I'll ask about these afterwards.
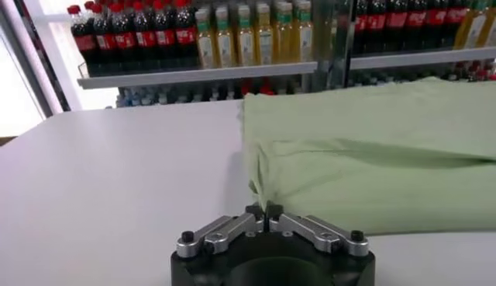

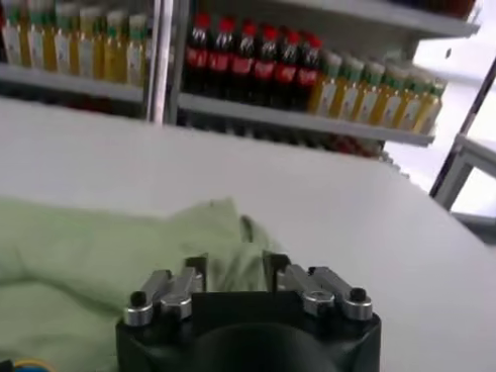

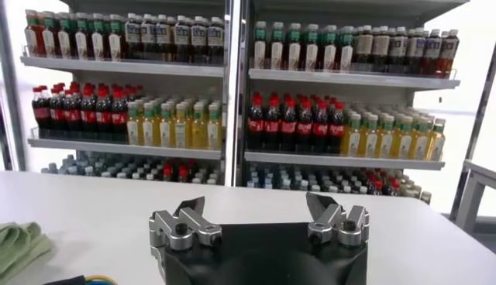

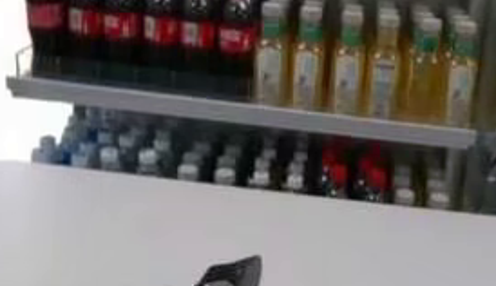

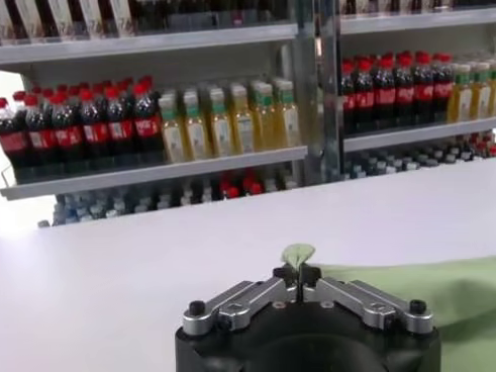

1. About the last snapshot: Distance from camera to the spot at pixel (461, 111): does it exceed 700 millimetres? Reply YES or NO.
YES
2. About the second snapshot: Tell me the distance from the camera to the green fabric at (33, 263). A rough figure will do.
234 millimetres
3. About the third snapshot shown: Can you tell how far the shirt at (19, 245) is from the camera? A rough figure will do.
347 millimetres
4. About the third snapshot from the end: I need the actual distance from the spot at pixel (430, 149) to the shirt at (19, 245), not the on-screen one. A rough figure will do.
1349 millimetres
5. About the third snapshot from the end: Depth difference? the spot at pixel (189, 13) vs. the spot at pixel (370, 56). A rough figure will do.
235 millimetres
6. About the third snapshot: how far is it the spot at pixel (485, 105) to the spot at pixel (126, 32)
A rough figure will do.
1462 millimetres
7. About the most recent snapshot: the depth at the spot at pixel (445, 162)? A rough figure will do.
1216 millimetres
